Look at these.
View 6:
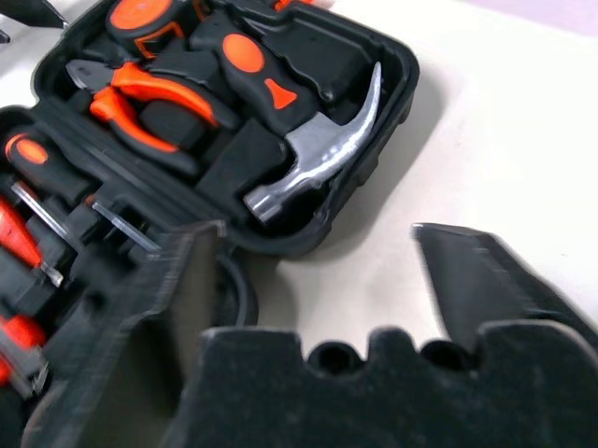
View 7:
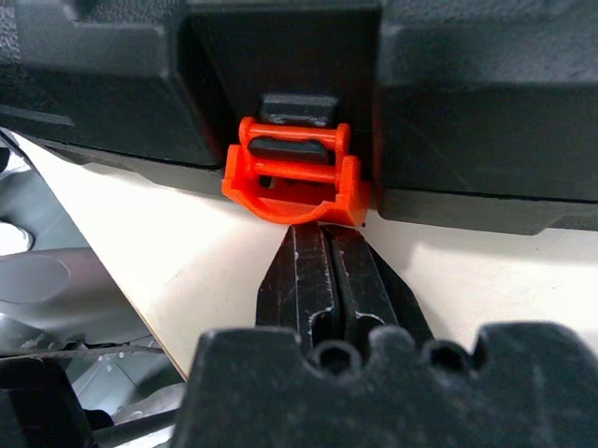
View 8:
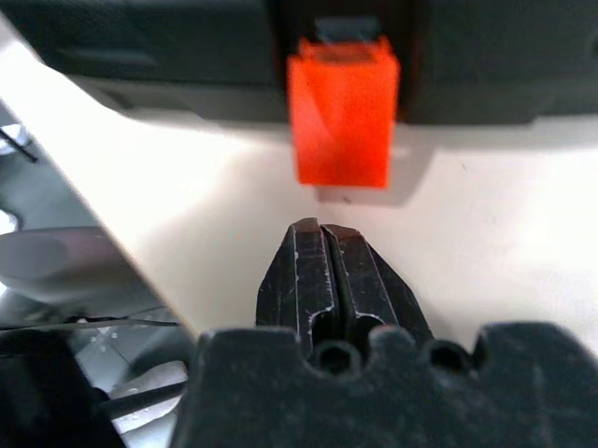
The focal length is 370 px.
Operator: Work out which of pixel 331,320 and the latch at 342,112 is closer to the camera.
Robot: Pixel 331,320 is the nearer one.
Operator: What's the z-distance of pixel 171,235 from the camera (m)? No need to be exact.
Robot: Pixel 171,235 sits about 0.13 meters away.
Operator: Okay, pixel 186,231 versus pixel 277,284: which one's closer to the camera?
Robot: It's pixel 277,284.
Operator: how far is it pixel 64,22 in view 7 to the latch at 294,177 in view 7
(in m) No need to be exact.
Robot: roughly 0.05 meters
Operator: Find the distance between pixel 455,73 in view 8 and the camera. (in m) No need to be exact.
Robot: It's 0.09 meters away.
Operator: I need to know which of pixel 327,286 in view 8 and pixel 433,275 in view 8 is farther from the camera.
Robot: Pixel 433,275 in view 8 is deeper.
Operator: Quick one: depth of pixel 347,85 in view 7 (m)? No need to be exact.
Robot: The depth is 0.06 meters.
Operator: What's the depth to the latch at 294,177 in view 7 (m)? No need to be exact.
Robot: The camera is 0.07 meters from the latch at 294,177 in view 7.
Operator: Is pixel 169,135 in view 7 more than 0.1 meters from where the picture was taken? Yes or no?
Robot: no
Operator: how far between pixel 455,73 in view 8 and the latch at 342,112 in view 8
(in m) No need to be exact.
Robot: Roughly 0.03 meters.
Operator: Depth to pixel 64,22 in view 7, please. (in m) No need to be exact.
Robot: Looks like 0.06 meters.
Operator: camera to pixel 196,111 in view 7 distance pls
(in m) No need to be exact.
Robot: 0.07 meters from the camera.
